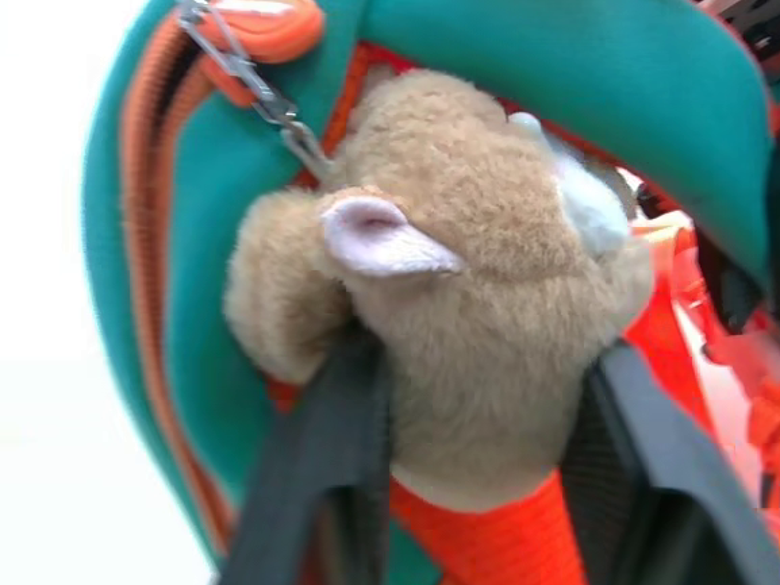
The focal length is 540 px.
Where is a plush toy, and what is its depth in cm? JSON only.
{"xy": [457, 230], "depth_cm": 7.2}
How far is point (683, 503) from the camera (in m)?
0.059
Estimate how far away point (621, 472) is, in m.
0.063
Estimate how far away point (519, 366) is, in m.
0.072
